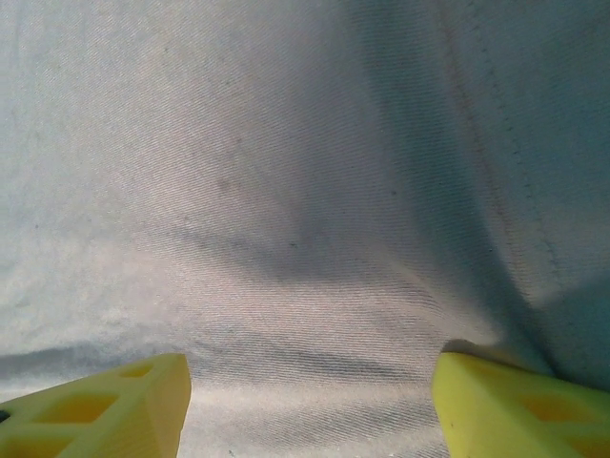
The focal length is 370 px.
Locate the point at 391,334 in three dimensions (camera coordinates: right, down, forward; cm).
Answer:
(2.2, 2.6, 9.7)

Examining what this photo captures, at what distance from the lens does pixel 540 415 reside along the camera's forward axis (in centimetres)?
6.9

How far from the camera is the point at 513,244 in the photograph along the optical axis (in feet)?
0.254

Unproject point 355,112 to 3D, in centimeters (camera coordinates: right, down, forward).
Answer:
(1.2, -2.9, 8.9)

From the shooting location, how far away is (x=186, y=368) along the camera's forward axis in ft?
0.298

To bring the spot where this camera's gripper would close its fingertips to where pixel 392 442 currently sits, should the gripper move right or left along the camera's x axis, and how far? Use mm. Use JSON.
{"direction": "right", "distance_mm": 23}

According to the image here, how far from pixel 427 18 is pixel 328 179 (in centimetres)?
4.1

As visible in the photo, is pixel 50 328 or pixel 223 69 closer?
pixel 223 69

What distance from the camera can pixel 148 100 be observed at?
4.91 inches

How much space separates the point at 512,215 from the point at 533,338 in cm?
2.7

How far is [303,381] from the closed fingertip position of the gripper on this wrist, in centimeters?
2.6

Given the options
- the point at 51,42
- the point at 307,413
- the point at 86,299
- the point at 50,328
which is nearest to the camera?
the point at 307,413

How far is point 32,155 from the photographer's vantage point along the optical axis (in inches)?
6.82

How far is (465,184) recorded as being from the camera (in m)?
0.080

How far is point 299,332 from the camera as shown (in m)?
0.113

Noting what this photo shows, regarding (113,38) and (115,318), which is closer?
(113,38)

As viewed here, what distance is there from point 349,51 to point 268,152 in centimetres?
3.4

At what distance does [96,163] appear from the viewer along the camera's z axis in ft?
0.486

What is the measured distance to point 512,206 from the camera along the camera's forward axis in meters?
0.076

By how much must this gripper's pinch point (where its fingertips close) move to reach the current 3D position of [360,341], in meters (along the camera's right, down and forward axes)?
(0.013, -0.005, 0.009)

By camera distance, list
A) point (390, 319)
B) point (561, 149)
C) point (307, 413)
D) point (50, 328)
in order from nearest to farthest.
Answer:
point (561, 149)
point (390, 319)
point (307, 413)
point (50, 328)

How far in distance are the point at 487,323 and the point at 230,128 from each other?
85mm

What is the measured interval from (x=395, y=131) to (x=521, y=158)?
0.027 metres

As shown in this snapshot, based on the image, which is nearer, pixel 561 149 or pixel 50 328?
pixel 561 149

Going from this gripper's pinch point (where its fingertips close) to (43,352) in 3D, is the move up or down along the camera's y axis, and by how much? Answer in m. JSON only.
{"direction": "down", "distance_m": 0.035}

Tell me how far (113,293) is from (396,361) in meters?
0.126

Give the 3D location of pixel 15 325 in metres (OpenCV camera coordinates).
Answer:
(-0.181, 0.058, 0.230)
